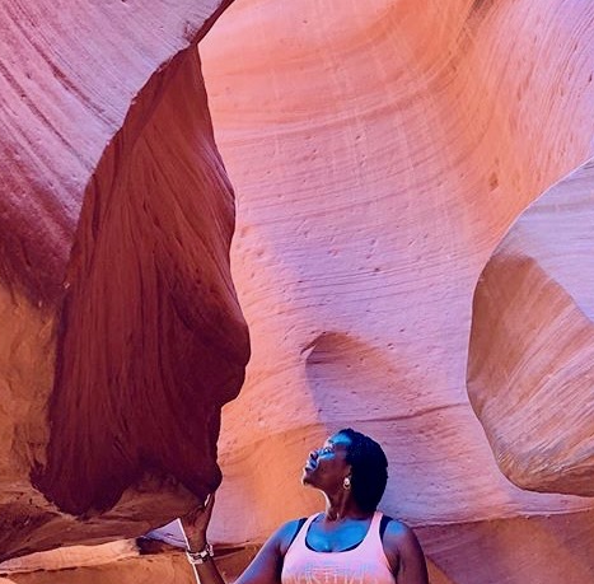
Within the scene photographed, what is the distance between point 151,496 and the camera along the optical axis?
2.02 m

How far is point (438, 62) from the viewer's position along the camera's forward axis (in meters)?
3.76

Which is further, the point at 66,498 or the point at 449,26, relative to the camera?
the point at 449,26

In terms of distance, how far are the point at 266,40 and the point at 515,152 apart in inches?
58.5

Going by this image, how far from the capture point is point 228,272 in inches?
99.3

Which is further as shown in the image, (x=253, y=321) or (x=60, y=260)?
(x=253, y=321)

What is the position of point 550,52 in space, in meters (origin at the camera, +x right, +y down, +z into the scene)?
(0.72, -0.68, 2.91)

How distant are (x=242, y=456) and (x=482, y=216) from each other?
1.18 m

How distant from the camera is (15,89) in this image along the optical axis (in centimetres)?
140

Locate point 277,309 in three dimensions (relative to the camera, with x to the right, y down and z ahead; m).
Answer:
(-0.07, 0.07, 3.75)

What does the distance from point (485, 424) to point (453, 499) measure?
3.97ft

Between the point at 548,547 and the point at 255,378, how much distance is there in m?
1.18

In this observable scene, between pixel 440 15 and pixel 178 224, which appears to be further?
pixel 440 15

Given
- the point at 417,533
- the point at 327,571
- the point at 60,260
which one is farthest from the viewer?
the point at 417,533

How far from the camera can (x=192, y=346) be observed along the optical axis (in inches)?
88.1

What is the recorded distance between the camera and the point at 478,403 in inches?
83.9

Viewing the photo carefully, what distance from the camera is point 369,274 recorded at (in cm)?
369

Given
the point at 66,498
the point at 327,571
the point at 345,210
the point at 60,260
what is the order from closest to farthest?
the point at 60,260, the point at 66,498, the point at 327,571, the point at 345,210

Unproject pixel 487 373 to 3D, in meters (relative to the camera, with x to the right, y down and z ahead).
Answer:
(0.40, 0.17, 2.13)

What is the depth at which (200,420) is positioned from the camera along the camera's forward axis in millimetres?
2301

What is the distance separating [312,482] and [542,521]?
1.25 meters

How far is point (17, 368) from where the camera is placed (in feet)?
4.47

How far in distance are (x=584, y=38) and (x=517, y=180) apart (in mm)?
680
